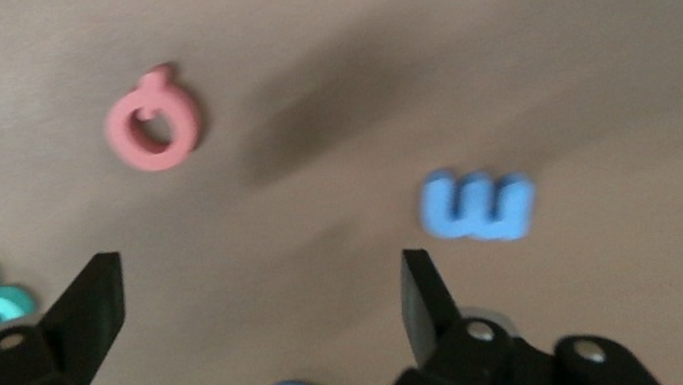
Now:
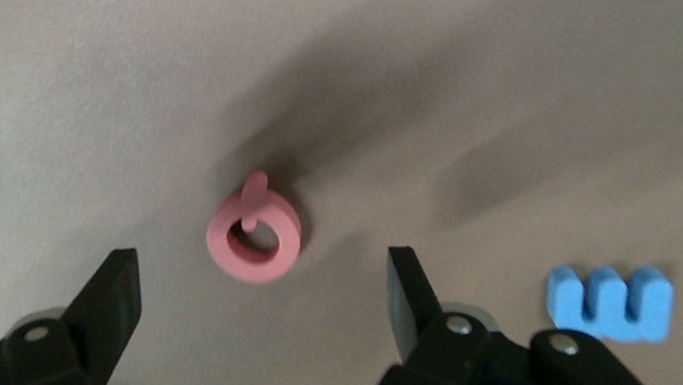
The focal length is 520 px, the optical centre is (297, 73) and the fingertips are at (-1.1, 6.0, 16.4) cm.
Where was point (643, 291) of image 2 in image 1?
[508, 193]
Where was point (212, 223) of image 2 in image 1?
[113, 111]
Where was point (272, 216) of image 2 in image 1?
[171, 109]
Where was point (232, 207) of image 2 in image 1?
[134, 96]
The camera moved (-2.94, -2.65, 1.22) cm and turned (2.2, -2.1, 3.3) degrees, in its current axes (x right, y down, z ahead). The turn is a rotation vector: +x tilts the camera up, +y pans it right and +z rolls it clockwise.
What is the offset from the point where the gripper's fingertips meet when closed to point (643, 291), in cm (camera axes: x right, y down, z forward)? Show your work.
In image 1: (508, 193)
Lens distortion: small
Without the rotation = (508, 193) rotated by (-2.2, 2.1, -3.3) degrees = (540, 203)
Parallax in x = 540 − 643 = -103 px
Pixels from centre = 540 − 297 = 243 px
Depth = (focal length × move right − pixels from centre × move ahead) / parallax = (520 × (-2.94) − 243 × 1.22) / (-103) = (-1528.8 − 296.46) / (-103) = -1825.26 / (-103) = 17.7 cm
Right of the camera ≈ 11.9 cm
Down from the camera ≈ 7.6 cm
From the fingertips = (right, down, depth) − fingertips = (11.9, 7.6, 17.7) − (-1.1, 6.0, 16.4) = (13.0, 1.6, 1.3) cm
Would closing now pinch that exact spot? no
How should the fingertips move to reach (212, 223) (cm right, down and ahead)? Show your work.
In image 1: (113, 111)
Lens distortion: small
Without the rotation = (113, 111) rotated by (-2.2, 2.1, -3.3) degrees = (137, 140)
Parallax in y = 140 − 223 = -83 px
Pixels from centre = 140 − 73 = 67 px
Depth = (focal length × move down − pixels from centre × move ahead) / parallax = (520 × (-2.65) − 67 × 1.22) / (-83) = (-1378 − 81.74) / (-83) = -1459.74 / (-83) = 17.6 cm
Right of the camera = (x − centre x) × depth / focal length = (212 − 297) × 17.6 / 520 = -2.9 cm
Down from the camera = (y − centre y) × depth / focal length = (223 − 73) × 17.6 / 520 = 5.1 cm
From the fingertips = (right, down, depth) − fingertips = (-2.9, 5.1, 17.6) − (-1.1, 6.0, 16.4) = (-1.8, -0.9, 1.2) cm
Would closing now pinch that exact spot? maybe
